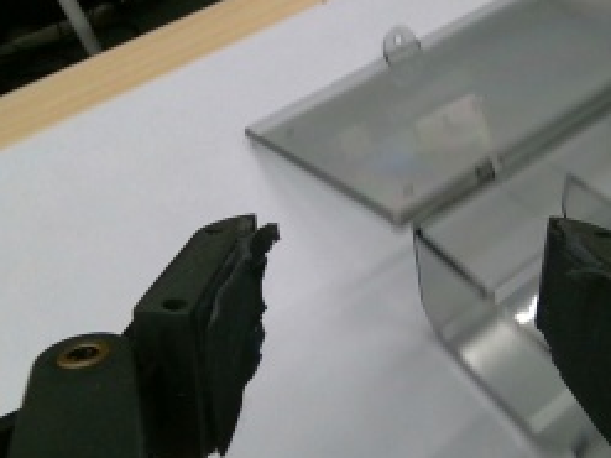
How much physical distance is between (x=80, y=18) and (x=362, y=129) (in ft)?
4.561

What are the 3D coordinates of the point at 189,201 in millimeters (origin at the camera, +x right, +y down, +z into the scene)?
(-47, -11, 231)

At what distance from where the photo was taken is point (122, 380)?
0.067m

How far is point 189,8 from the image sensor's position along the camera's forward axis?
1.791m

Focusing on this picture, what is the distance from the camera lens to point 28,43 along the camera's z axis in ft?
5.973

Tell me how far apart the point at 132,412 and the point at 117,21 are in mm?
1979

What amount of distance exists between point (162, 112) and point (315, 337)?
0.158 m

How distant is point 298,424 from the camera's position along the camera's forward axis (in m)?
0.156

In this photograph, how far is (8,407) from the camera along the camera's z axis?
0.182 meters

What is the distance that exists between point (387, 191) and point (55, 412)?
16.4 cm

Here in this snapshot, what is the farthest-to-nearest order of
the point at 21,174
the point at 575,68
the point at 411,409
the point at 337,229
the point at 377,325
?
the point at 21,174, the point at 575,68, the point at 337,229, the point at 377,325, the point at 411,409

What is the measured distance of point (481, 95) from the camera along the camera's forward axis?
239mm

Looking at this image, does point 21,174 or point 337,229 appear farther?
point 21,174

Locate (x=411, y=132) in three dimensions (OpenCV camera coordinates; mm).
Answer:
(47, -42, 231)

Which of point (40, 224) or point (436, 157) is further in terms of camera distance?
point (40, 224)

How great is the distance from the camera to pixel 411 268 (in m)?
0.184

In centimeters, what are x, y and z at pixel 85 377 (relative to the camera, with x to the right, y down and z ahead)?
(-2.7, 1.8, 6.8)

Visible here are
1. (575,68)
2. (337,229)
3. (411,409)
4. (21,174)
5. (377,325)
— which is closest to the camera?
(411,409)

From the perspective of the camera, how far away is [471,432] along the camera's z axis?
14.3 cm

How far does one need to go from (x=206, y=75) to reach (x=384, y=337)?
0.187m

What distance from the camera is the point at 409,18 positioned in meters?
0.294

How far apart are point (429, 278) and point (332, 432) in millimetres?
53

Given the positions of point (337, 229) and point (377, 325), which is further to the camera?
point (337, 229)
